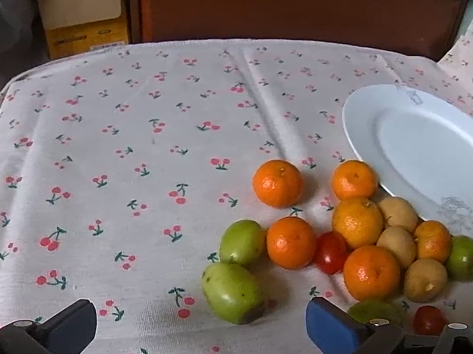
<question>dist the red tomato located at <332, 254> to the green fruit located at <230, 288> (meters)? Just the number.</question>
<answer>0.066</answer>
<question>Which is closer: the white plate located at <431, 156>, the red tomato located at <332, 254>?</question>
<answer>red tomato</answer>
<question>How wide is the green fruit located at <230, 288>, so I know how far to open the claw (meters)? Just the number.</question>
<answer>0.026</answer>
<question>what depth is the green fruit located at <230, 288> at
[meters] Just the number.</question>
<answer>0.170</answer>
